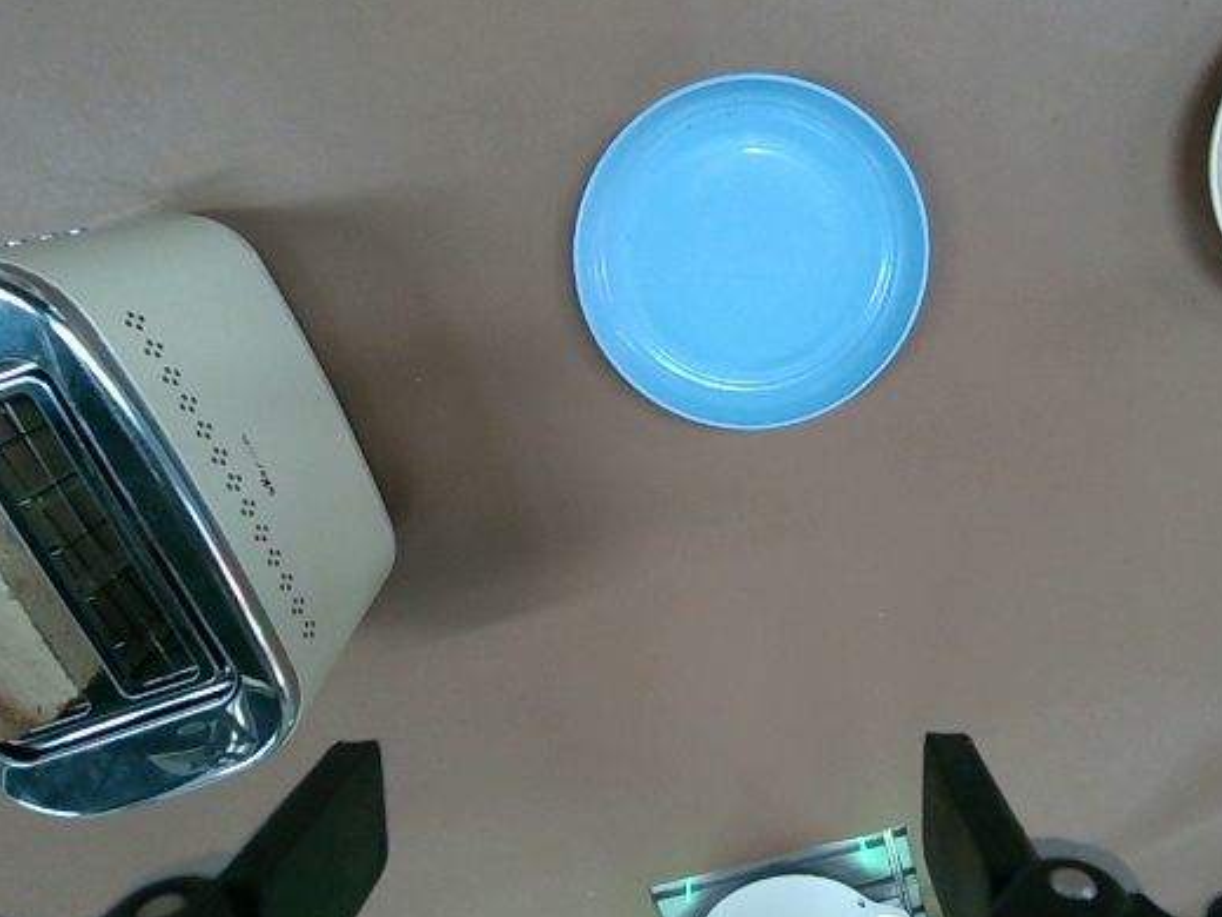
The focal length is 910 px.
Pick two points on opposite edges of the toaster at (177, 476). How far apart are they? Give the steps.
Physical size ~ 28.0 cm
Edge pixels: (177, 217), (177, 793)
Apparent size = 793 - 217 = 576 px
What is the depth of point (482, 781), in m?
0.638
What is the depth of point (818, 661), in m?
0.621
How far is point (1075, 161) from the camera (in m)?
0.523
